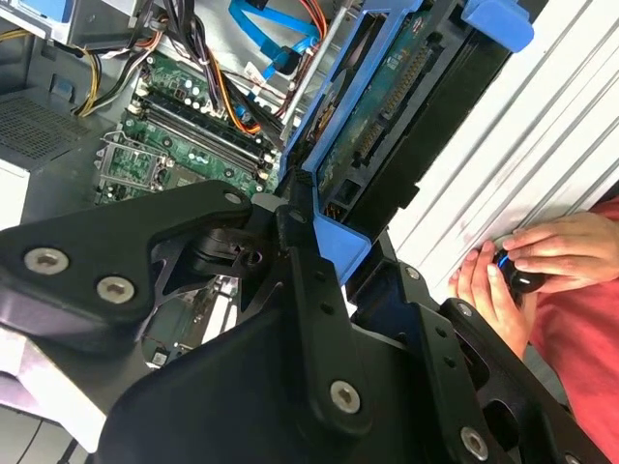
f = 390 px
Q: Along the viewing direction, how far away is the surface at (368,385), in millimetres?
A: Roughly 67 millimetres.
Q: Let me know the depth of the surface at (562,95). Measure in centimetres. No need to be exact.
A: Looks like 41 centimetres.
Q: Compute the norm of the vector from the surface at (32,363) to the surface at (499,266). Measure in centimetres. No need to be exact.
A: 50 centimetres
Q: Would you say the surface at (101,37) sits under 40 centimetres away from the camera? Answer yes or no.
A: Yes.
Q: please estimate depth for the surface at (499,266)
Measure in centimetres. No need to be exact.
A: It's about 47 centimetres away.
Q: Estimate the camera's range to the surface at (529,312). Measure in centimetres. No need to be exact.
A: 50 centimetres, roughly.
